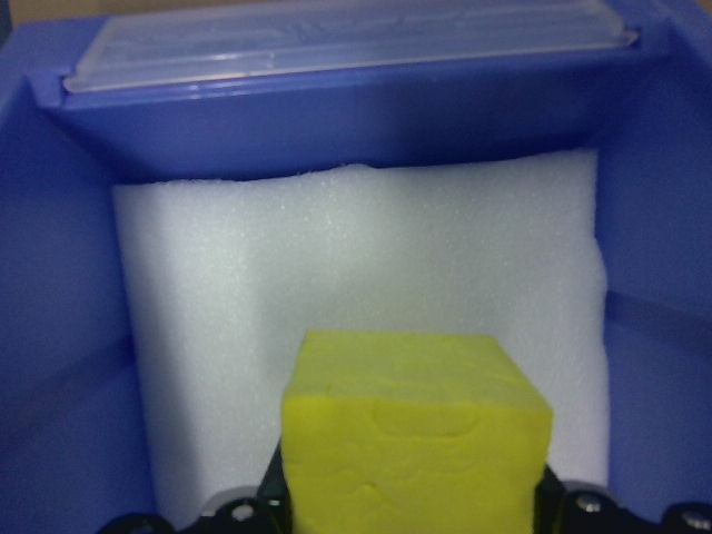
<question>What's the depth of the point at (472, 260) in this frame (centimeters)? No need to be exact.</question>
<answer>18 centimeters.</answer>
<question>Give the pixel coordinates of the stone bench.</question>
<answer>No stone bench in view, so I can't say.</answer>
